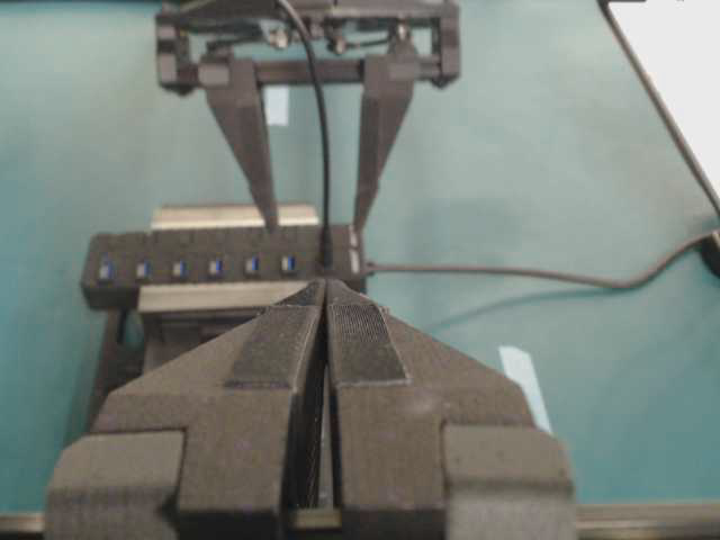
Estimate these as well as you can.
**Tell me the distance from the viewpoint to pixel <505, 17>. Measure in inches.**
27.8 inches

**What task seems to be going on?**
Robot grippers seem to be plugging a cable into a USB hub or unplugging it.

**For the fixed hub at <226, 269> and pixel <38, 263>, whose distance to the camera is larger?**
pixel <38, 263>

**how far apart the fixed hub at <226, 269> and the USB at <327, 251>
Measure in inches.**
2.3 inches

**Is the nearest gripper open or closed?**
The nearest gripper is closed, with its fingertips together.

**If I'm looking through this camera, how far away is the USB at <327, 251> (inches)?**
16.2 inches

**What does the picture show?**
Two dark robot grippers are near a black USB hub held in a fixture on a teal surface, with cables attached to the hub.

